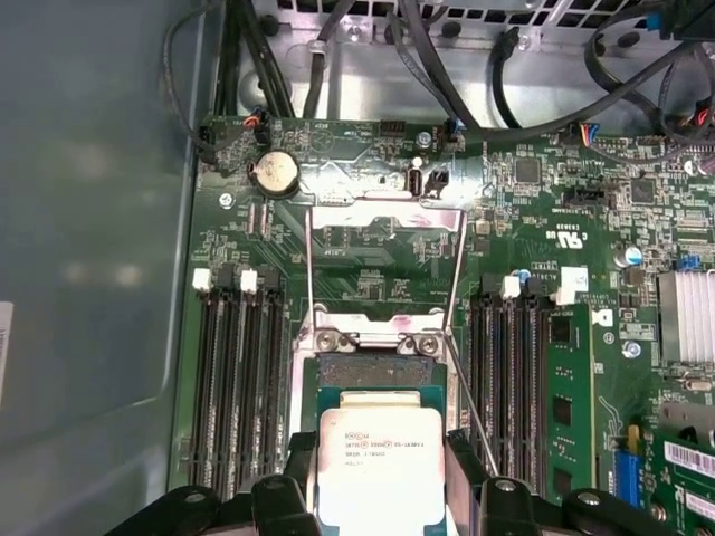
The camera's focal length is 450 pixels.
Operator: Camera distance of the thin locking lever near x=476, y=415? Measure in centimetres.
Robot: around 19.8 cm
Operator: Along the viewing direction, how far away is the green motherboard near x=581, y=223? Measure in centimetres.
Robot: around 21.5 cm
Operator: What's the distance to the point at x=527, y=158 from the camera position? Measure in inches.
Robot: around 8.7 in
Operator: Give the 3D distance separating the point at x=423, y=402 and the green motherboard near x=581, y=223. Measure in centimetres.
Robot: around 12.7 cm
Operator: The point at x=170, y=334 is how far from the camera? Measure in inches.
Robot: around 7.8 in
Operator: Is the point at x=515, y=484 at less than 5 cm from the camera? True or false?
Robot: false
